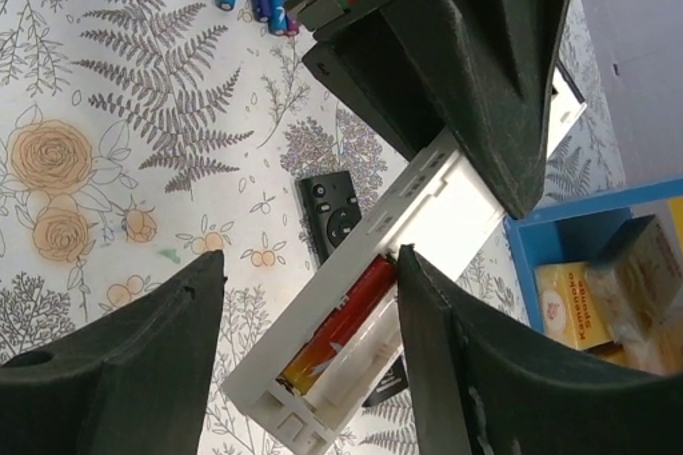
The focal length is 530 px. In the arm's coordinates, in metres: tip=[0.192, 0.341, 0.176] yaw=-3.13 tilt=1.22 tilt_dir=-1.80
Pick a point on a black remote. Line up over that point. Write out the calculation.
Black remote: at (330, 199)
Where the gripper would land: (150, 300)
Offset right in the image ≈ 0.108 m
Offset up in the image ≈ 0.069 m
Image right, in the arm's axes = (cos(yaw), sin(yaw)) = (cos(-3.13), sin(-3.13)) = (-1.000, -0.012)
Image up, in the arm's axes = (-sin(yaw), cos(yaw)) = (0.012, -1.000)
Move = offset right * image right + offset up * image up = 0.108 * (-1.000, -0.012) + 0.069 * (0.012, -1.000) = (-0.107, -0.070) m
New position = tip + move = (0.192, 0.341) + (-0.107, -0.070) = (0.085, 0.271) m
Length of the move = sqrt((-0.107)^2 + (-0.070)^2) = 0.128 m
Lined up before the move (within 0.02 m)? 0.128 >= 0.02, so no
